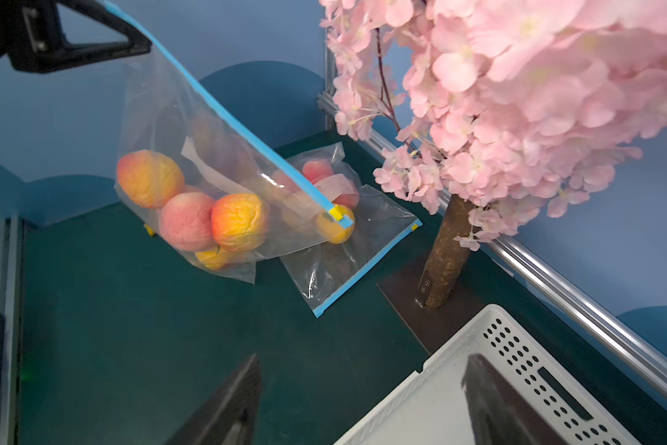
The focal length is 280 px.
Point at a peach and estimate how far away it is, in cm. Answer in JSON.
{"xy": [238, 211], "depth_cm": 37.5}
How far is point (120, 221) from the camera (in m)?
0.578
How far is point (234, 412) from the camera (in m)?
0.077
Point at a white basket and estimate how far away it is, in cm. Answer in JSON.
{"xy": [409, 441], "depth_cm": 37.4}
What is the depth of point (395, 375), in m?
0.428
